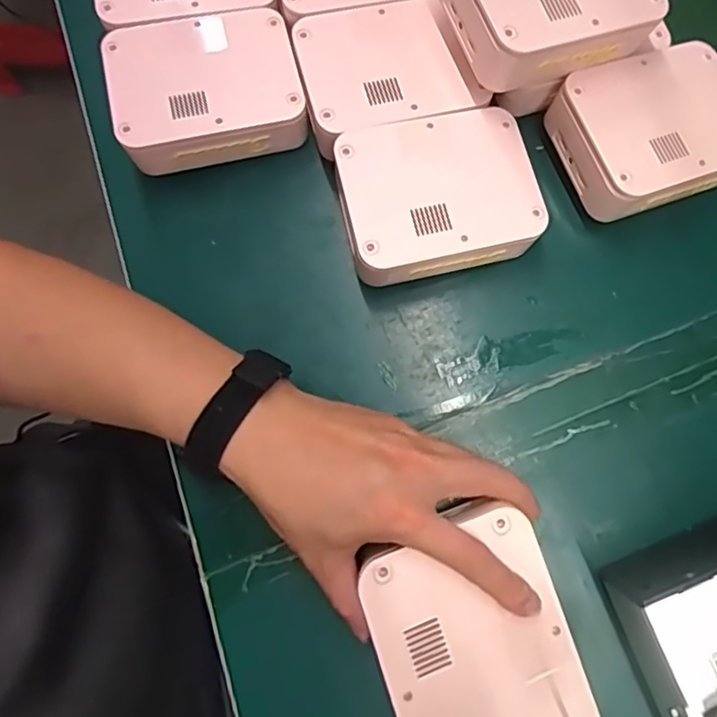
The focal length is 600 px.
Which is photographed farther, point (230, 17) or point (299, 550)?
point (230, 17)

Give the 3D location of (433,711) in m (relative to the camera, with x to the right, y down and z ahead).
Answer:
(0.041, 0.173, 0.341)

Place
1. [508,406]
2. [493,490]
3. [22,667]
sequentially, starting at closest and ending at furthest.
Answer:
[22,667] < [493,490] < [508,406]

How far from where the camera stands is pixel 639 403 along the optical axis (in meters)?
0.398

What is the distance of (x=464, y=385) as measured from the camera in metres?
0.412

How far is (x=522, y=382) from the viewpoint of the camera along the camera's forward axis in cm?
40.8

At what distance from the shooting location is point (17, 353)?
34.4 cm

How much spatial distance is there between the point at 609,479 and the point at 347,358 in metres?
0.188

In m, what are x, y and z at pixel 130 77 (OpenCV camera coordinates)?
(-0.155, -0.194, 0.404)

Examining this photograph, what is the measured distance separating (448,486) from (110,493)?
270mm

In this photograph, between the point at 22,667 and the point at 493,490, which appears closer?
the point at 22,667

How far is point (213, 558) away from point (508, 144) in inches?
12.77

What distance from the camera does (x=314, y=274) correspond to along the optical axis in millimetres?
431

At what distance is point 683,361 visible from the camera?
1.303 ft

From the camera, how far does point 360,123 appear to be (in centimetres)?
38.3

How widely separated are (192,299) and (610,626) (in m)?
0.336

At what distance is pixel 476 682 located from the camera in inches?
13.38

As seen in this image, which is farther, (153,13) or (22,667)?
(153,13)

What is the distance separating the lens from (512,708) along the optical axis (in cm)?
34.0

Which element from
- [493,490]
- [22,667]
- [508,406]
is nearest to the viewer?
[22,667]

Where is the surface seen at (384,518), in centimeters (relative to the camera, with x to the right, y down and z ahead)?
(1.6, 7.6, 32.2)

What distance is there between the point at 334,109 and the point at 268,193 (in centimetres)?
8.6

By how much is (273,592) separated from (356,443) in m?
0.132
